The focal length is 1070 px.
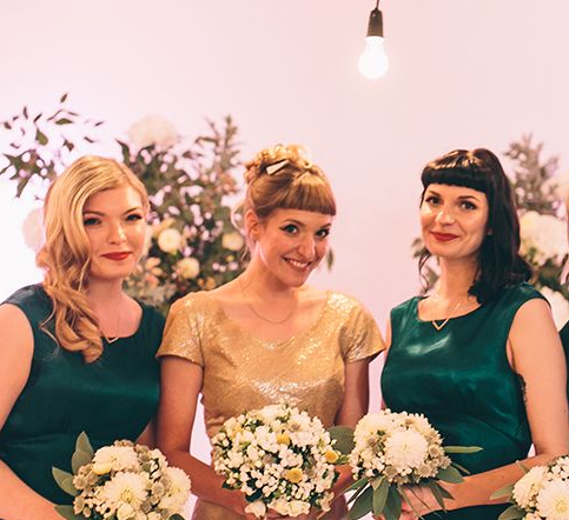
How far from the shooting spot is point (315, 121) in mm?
5795

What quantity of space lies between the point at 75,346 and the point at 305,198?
0.84m

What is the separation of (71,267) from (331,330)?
84 cm

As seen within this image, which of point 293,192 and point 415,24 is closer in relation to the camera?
point 293,192

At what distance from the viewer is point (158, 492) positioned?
9.00ft

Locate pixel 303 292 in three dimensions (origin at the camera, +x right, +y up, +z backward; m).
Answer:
(0.06, -0.11, -3.53)

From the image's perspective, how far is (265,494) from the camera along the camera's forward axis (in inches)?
111

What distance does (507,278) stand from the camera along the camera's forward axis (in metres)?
3.24

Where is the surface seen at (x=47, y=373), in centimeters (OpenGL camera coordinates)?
(-65, -31, -296)

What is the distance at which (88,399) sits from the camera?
2988 mm

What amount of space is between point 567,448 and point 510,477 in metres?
0.18

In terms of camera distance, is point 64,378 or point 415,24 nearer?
point 64,378

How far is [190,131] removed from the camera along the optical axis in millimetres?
5842

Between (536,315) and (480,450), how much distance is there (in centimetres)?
43

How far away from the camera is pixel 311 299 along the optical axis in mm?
3484

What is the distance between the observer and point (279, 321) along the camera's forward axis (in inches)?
134

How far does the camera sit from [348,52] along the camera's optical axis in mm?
5784

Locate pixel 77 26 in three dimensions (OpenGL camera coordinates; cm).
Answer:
(-116, 131, -596)

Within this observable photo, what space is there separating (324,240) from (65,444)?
3.33 ft

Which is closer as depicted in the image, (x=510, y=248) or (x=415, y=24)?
(x=510, y=248)

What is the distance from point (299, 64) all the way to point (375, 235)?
1.03 metres
